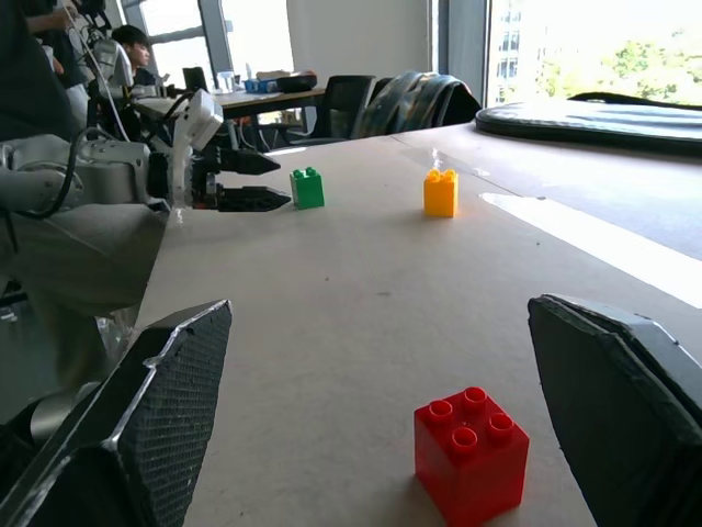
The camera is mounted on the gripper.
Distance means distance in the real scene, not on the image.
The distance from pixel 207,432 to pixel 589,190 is 47cm.
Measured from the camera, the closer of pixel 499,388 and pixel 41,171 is pixel 499,388.
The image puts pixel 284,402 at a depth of 23cm.
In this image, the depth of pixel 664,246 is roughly 32cm.
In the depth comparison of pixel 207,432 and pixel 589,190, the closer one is pixel 207,432.
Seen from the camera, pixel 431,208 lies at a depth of 43cm.
